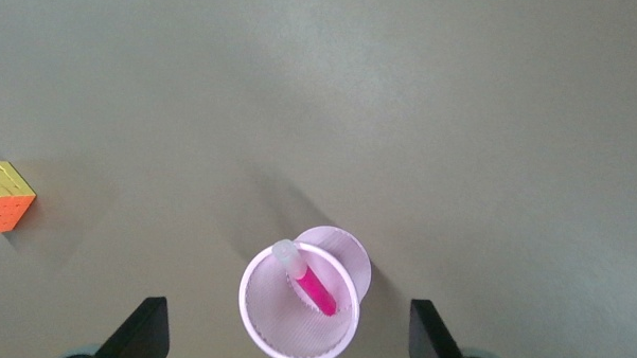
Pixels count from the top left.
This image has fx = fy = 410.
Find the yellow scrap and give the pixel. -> not in frame
